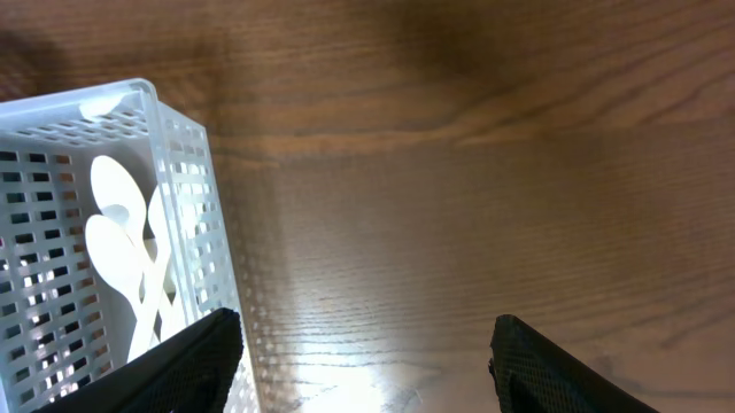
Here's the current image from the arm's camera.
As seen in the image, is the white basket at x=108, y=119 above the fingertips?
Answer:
yes
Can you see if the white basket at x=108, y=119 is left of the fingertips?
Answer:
yes
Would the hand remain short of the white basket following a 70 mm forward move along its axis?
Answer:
yes
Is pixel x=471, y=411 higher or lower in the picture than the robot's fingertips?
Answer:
lower
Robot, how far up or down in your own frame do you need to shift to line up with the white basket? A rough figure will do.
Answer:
up: 23 mm
